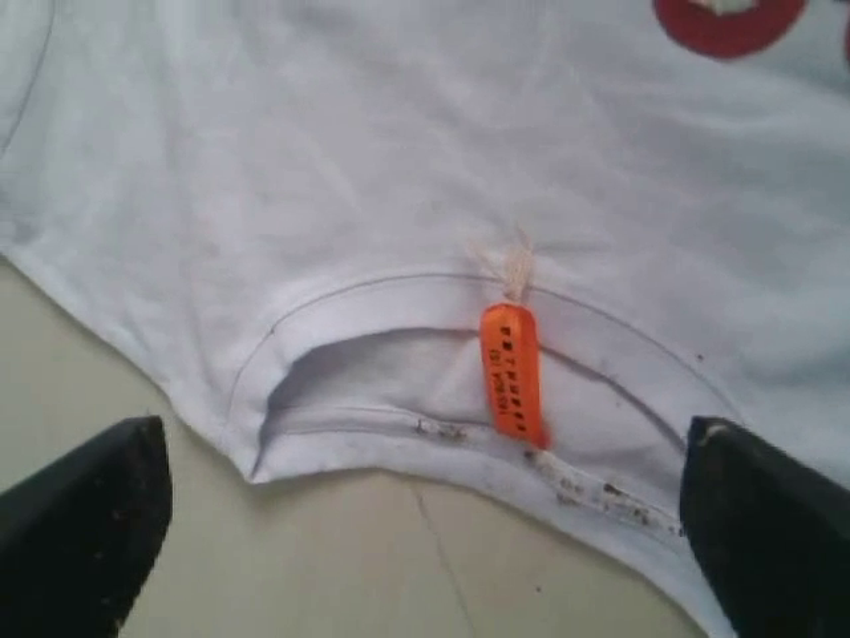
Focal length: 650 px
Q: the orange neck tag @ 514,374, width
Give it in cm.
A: 1.8 centimeters
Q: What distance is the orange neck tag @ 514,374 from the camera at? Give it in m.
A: 0.205 meters
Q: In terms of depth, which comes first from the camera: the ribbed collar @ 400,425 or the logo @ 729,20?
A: the logo
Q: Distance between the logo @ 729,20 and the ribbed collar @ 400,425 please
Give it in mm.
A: 164 millimeters
